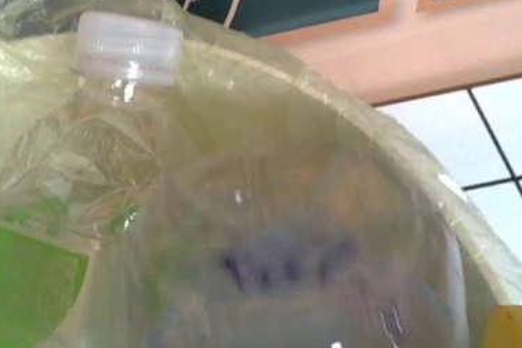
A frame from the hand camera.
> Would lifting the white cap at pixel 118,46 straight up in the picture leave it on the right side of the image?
no
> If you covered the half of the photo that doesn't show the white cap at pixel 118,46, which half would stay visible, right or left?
left
